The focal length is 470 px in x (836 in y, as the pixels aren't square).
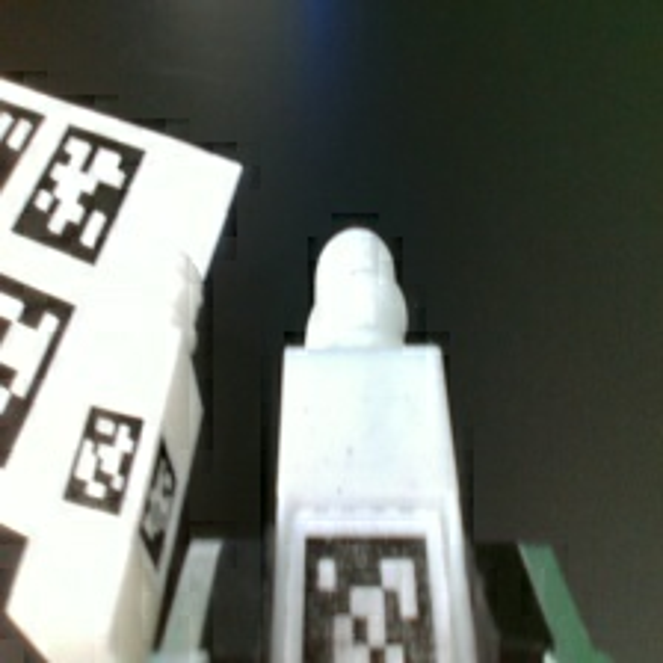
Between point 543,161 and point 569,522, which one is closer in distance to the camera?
point 569,522

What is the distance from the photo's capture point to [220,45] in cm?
28.5

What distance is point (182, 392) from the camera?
17.1cm

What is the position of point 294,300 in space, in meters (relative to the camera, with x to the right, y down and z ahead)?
(-0.019, -0.007, 0.213)

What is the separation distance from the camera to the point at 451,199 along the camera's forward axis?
0.784 ft

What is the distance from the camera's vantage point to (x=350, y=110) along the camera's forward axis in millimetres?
264

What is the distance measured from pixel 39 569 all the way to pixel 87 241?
112 mm

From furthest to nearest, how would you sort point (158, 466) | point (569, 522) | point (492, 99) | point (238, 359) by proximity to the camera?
1. point (492, 99)
2. point (238, 359)
3. point (569, 522)
4. point (158, 466)

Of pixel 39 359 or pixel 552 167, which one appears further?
pixel 552 167

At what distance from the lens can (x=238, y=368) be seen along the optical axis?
199 mm

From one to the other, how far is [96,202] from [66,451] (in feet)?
0.345

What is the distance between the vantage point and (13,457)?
0.590ft

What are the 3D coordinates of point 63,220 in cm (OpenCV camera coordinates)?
(-13.2, -2.9, 22.7)

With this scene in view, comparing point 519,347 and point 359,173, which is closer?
point 519,347

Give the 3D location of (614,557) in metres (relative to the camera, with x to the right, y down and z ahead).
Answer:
(0.102, 0.048, 0.172)

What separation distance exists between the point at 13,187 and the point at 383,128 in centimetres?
19.0

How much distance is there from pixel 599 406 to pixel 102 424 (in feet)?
0.625

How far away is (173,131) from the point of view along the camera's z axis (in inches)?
10.02

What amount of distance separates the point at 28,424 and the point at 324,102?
0.555 ft

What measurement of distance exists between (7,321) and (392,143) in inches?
7.44

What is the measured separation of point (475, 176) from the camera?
0.806 feet

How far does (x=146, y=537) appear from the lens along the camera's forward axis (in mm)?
149

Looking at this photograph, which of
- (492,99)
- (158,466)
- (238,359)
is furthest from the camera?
(492,99)
